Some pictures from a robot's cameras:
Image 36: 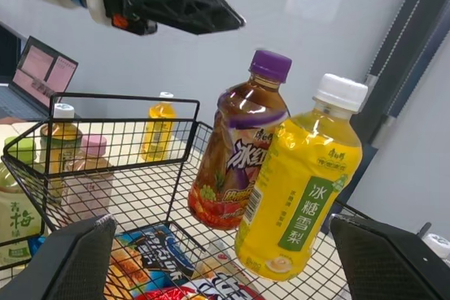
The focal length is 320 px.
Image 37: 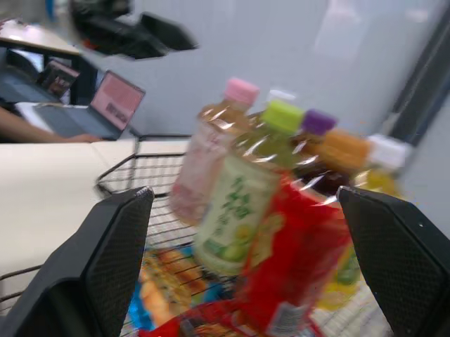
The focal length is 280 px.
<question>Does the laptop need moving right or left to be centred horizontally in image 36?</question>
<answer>Right.</answer>
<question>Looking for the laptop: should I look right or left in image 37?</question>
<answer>Left.</answer>
